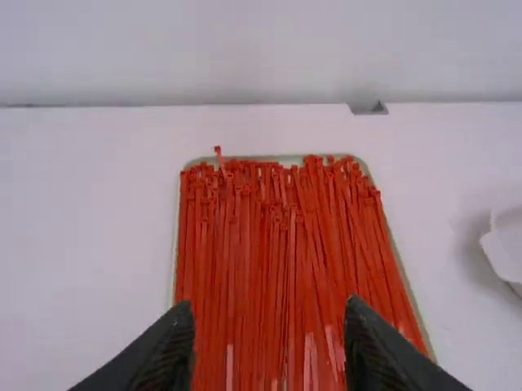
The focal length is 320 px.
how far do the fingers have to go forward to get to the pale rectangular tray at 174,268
21.4 centimeters.
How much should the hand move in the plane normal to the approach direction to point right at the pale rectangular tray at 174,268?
10.5 centimeters left, 15.3 centimeters down.
